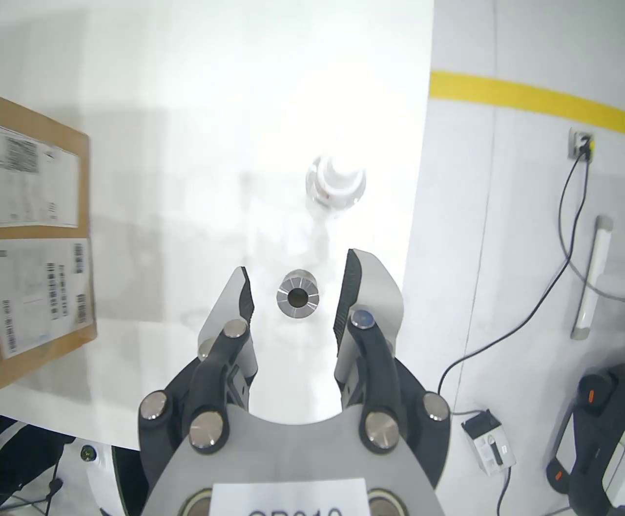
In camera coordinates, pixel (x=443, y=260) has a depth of 78cm.
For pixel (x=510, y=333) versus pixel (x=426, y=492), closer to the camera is pixel (x=426, y=492).
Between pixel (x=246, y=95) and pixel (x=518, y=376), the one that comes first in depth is pixel (x=246, y=95).
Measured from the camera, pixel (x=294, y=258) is 25cm away.
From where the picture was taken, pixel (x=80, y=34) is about 22cm away.
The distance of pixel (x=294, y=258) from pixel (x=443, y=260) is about 72cm.
